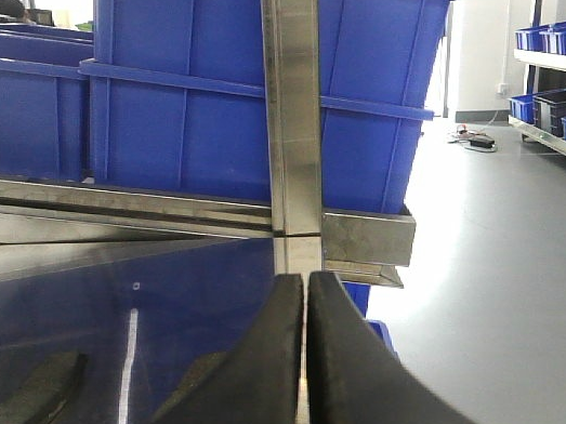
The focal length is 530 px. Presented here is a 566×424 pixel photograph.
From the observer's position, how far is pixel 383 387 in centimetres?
7.4

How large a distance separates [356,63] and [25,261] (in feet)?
1.545

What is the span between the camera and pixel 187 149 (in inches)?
29.01

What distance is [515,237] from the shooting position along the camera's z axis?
281.9 cm

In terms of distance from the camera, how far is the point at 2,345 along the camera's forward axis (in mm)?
470

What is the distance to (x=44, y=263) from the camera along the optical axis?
2.060 ft

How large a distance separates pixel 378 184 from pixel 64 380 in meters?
0.482

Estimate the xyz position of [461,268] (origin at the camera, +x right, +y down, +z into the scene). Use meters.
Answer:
(0.842, 0.268, 2.521)

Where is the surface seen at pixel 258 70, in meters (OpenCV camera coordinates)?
(-0.033, -0.186, 0.696)

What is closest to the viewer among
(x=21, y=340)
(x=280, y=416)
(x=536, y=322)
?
(x=280, y=416)

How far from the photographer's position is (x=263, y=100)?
705mm

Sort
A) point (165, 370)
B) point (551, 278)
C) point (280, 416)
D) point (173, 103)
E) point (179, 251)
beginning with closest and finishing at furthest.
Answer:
point (280, 416) < point (165, 370) < point (179, 251) < point (173, 103) < point (551, 278)

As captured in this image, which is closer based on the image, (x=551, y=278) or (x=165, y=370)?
(x=165, y=370)

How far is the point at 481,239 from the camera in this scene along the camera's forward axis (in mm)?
2814

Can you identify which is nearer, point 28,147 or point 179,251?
point 179,251

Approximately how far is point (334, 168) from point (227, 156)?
0.493 ft

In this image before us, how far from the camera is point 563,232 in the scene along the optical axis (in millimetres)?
2842

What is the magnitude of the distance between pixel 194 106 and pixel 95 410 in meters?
0.428

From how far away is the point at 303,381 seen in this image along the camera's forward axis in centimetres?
11.3

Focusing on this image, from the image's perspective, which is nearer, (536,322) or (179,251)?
(179,251)

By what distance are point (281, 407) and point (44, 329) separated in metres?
0.475

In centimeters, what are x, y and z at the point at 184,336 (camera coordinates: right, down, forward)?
(-8.4, 10.7, 47.1)

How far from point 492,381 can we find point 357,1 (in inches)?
59.50
